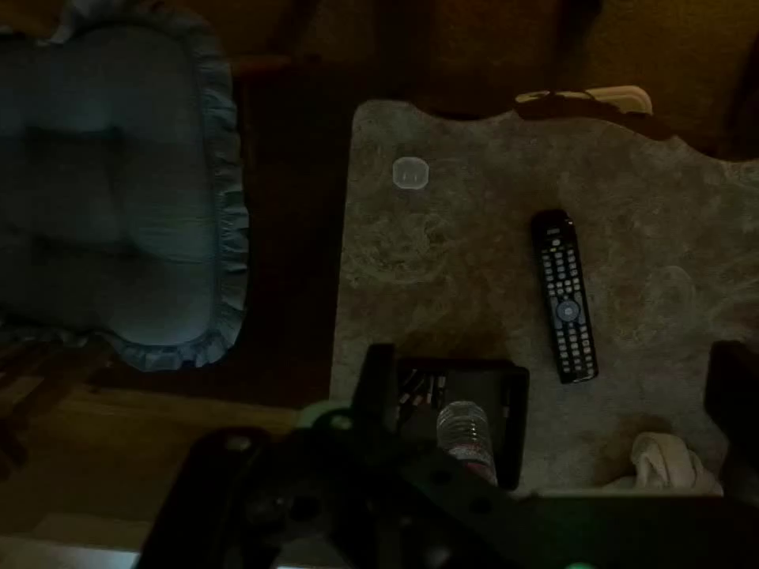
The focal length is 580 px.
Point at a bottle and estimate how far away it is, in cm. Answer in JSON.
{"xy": [462, 437], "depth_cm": 65.5}
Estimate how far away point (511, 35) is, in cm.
107.5
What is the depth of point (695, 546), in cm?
8.5
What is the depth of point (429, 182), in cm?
65.4
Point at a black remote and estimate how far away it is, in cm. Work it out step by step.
Position in the image: (553, 234)
Edges: (549, 210), (580, 381)
Size in pixels = sqrt((580 - 549)**2 + (381 - 210)**2) = 174 px
Real size ~ 21.0 cm
Depth = focal length * real size / size in pixels = 580 * 21.0 / 174 = 70.0 cm
